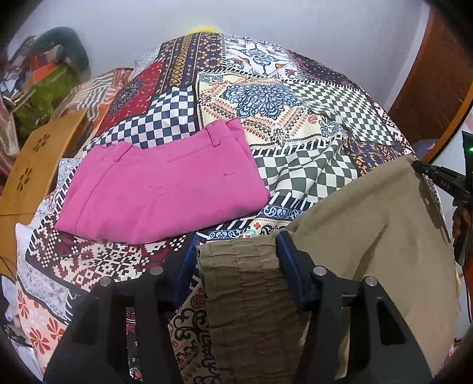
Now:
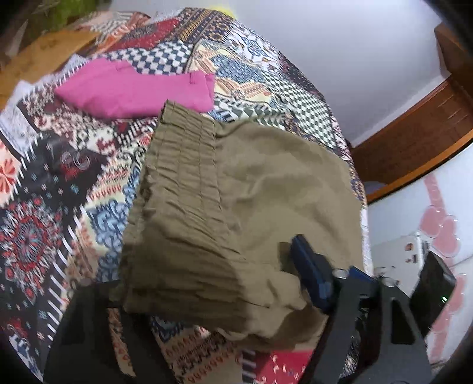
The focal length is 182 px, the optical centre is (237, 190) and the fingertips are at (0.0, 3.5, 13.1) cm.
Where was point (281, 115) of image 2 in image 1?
[341, 144]
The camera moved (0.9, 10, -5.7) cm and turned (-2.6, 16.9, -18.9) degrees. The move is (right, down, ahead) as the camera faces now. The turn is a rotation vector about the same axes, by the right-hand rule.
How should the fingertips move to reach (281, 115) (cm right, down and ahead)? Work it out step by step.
Same point in image 1: (341, 144)
Lens distortion: too large to triangulate
Depth by eye ≈ 30.6 cm
Right of the camera ≈ 8.0 cm
Down from the camera ≈ -13.6 cm
From the fingertips = (right, down, depth) - fingertips = (8.0, -13.6, 30.6) - (0.0, 3.5, 13.1) = (8.0, -17.1, 17.5) cm
Between the fingers? no
